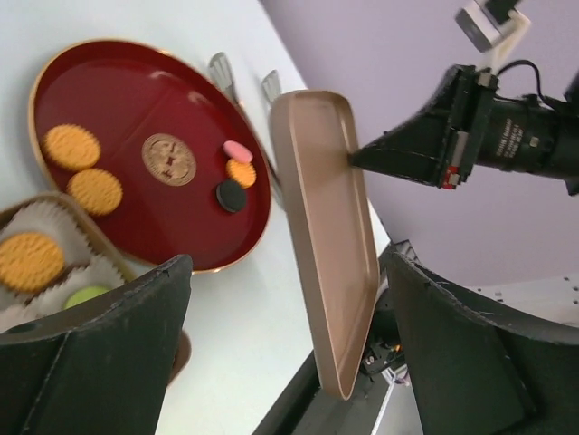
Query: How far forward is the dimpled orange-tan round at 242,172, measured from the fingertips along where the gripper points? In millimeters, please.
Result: The approach depth from the fingertips to the dimpled orange-tan round at 242,172 is about 295 millimeters.
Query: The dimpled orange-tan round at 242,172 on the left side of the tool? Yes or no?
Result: yes
